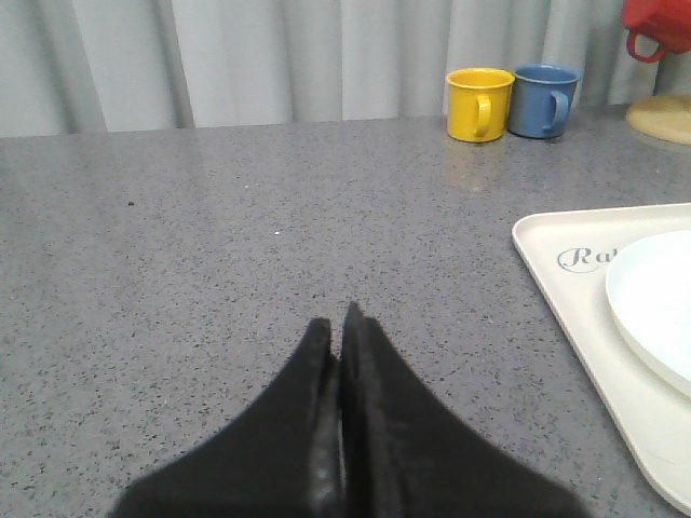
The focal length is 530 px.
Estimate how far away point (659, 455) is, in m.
0.268
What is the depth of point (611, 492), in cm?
25.5
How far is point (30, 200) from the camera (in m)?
0.545
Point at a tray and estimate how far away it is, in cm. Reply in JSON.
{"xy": [567, 248], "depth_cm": 42.4}
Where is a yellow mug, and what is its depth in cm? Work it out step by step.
Location: (478, 91)
Opposite edges: (448, 105), (507, 105)
Size in pixels = 507 - 448 = 59 px
Real size ≈ 6.6 cm
Distance = focal length · real size / size in pixels = 530 · 6.6 / 59 = 59.3 cm
